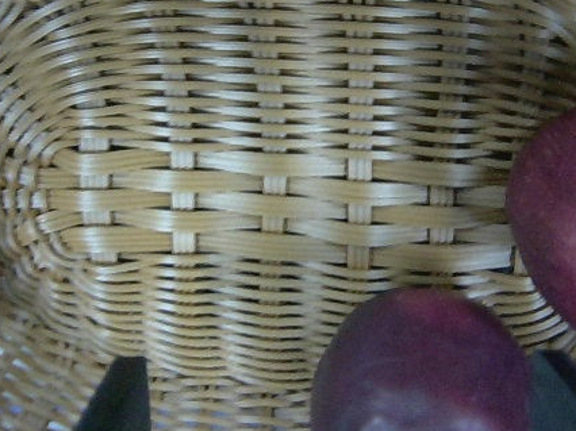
Query: Would the wicker basket at (261, 157) need to be moved right to sit directly in line with the unmoving gripper? Format: JSON
Result: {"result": true}
Query: The dark maroon apple at (422, 387) to the right of the gripper? Format: JSON
Result: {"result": true}
Query: Does a forward move of 6cm leave the gripper's fingertips short of the dark maroon apple at (422, 387)? Format: JSON
Result: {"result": false}
Query: In image coordinates, must the wicker basket at (261, 157) move up or down to reach the dark maroon apple at (422, 387)? Format: JSON
Result: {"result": "down"}
